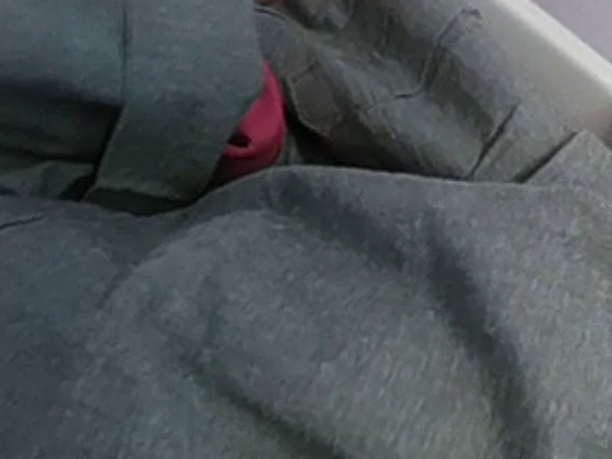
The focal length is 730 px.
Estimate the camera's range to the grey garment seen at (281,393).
Around 9.2 cm.
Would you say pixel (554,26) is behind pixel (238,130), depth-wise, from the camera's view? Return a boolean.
true
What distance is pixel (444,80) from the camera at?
It's about 21.9 cm away.
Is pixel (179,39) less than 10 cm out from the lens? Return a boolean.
false
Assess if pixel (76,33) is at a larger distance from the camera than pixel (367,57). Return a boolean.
false
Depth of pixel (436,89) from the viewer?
It's roughly 22.1 cm from the lens.
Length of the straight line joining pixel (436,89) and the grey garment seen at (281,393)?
Best guess: 15.0 cm.
